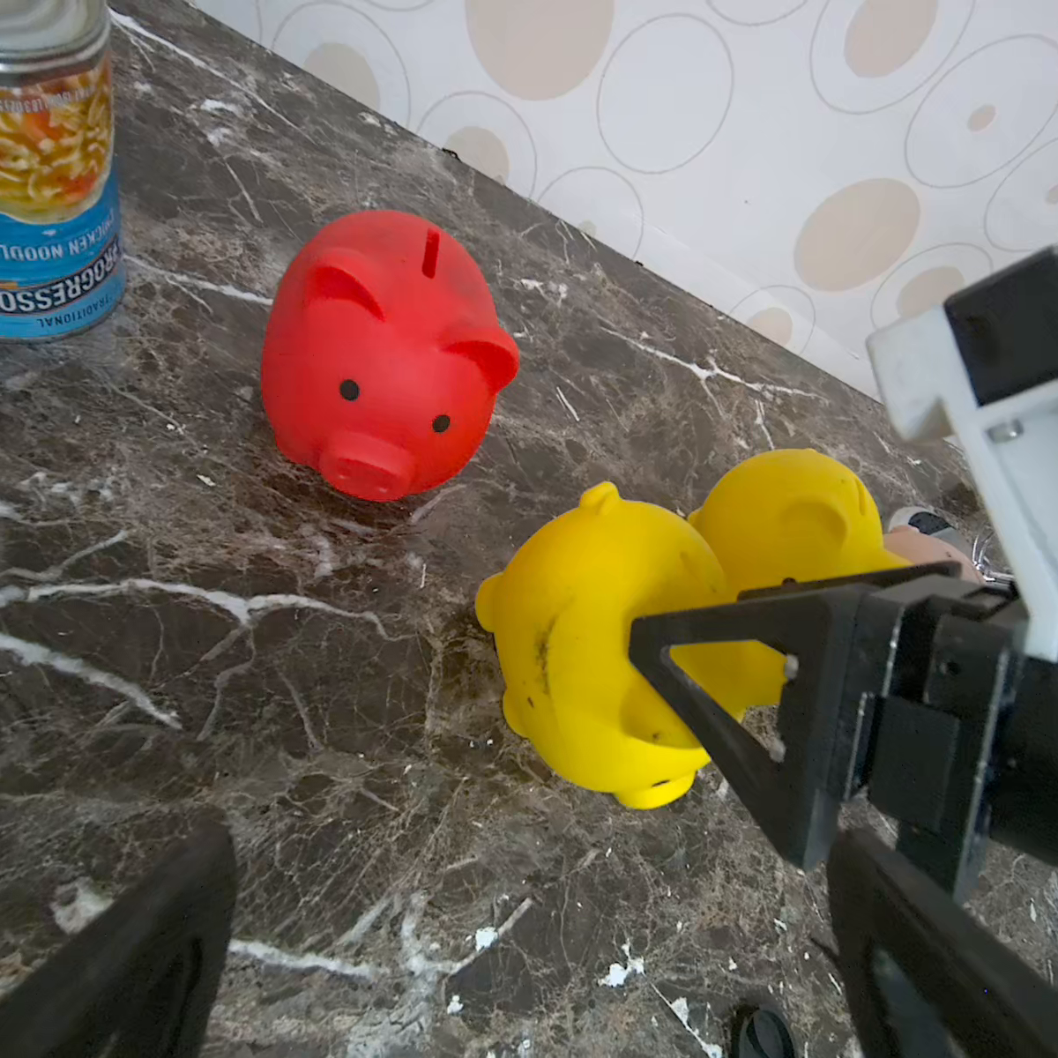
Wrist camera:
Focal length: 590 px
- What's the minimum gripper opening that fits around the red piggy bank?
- I'd estimate 93 millimeters.
